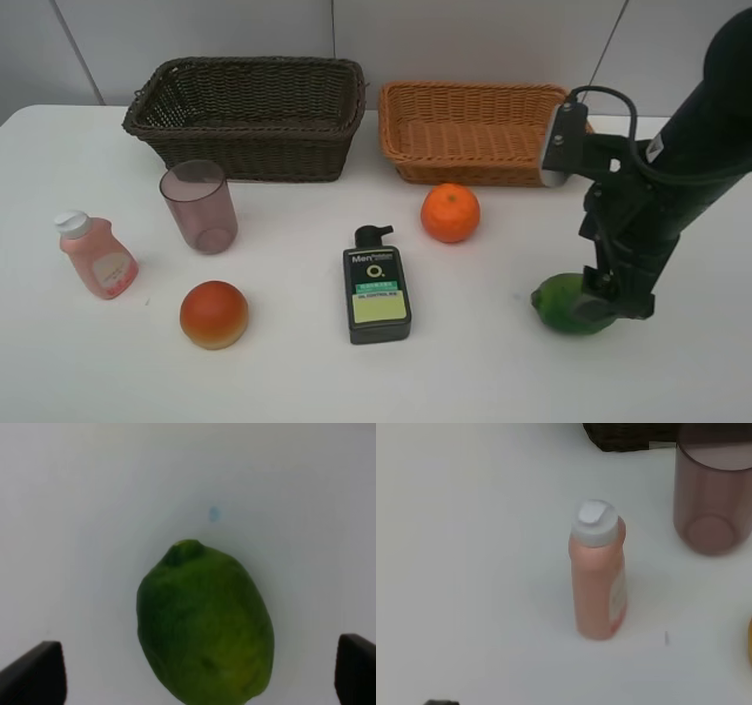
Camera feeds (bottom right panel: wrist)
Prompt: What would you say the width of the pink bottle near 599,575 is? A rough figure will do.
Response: 3 cm

